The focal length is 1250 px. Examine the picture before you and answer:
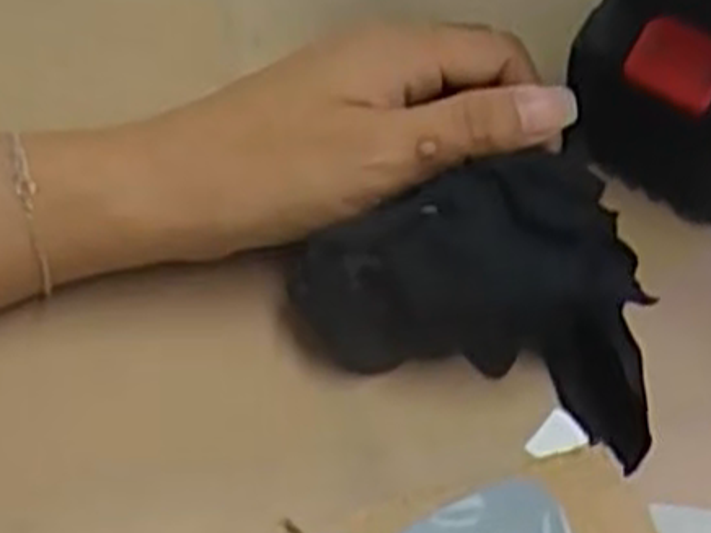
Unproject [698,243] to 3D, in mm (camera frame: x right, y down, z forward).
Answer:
(112, -8, 402)

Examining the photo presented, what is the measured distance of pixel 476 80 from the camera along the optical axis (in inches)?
14.36

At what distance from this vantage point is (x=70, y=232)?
0.346 m

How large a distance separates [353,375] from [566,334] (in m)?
0.063

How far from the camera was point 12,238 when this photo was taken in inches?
13.26

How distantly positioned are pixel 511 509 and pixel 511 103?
0.437 ft

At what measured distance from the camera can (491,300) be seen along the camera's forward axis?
34.1 cm

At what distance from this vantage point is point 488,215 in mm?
327

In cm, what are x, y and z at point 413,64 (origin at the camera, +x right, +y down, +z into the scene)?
(1.7, -5.7, 35.8)

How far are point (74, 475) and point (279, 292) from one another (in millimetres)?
76

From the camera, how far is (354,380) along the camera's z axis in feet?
1.179

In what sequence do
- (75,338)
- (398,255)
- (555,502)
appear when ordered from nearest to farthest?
(555,502), (398,255), (75,338)

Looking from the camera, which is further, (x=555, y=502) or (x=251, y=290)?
(x=251, y=290)

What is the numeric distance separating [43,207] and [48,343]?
5.0cm

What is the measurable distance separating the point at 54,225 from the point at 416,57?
0.110 m

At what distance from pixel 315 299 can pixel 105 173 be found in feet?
0.214

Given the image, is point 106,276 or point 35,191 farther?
point 106,276

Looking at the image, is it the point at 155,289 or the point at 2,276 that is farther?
the point at 155,289

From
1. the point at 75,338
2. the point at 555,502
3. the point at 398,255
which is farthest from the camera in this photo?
the point at 75,338

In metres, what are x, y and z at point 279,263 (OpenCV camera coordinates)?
(-0.022, -0.001, 0.367)

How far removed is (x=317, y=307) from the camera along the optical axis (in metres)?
0.355

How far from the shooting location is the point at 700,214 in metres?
0.405

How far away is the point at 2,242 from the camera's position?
337mm
